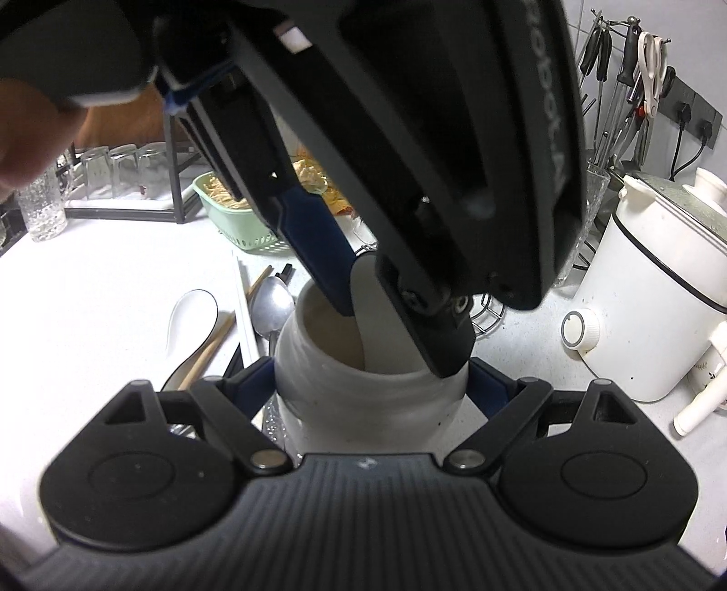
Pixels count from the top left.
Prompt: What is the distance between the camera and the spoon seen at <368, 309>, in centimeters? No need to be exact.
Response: Around 13 cm.

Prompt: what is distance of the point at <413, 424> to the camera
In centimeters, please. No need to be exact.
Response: About 10 cm from the camera.

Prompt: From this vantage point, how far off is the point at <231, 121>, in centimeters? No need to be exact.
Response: The camera is 9 cm from the point at <231, 121>.

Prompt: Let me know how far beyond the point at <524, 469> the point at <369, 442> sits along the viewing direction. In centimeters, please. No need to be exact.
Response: 5 cm more distance.

